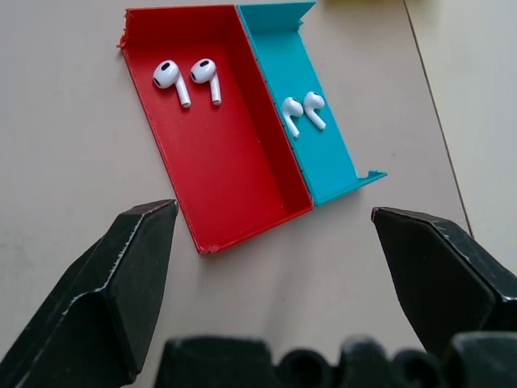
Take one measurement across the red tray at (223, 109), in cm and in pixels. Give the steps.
Real size ≈ 7.7 cm
Opposite edges: (155, 137), (268, 92)
Apparent size = √((268 − 155)² + (137 − 92)²) = 122 px
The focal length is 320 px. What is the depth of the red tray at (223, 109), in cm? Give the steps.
Depth = focal length × real size / apparent size = 320 × 7.7 / 122 = 20.2 cm
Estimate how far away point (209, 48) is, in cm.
22.2
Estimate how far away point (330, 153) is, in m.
0.252
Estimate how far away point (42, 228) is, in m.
0.163
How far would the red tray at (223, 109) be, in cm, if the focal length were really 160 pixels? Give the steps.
Depth = focal length × real size / apparent size = 160 × 7.7 / 122 = 10.1 cm
